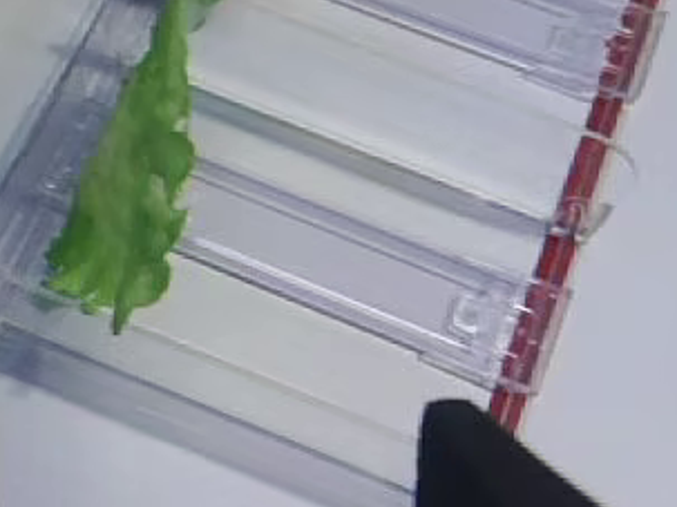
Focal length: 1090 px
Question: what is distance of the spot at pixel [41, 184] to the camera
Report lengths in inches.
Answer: About 14.1 in.

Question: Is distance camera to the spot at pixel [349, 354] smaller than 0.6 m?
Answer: Yes.

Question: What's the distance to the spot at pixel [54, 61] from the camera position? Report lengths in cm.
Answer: About 37.6 cm.

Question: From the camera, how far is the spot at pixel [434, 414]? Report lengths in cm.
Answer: About 11.7 cm.

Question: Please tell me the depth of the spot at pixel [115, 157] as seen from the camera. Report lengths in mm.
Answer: About 296 mm.

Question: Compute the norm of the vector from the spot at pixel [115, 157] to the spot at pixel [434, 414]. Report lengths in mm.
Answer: About 198 mm.

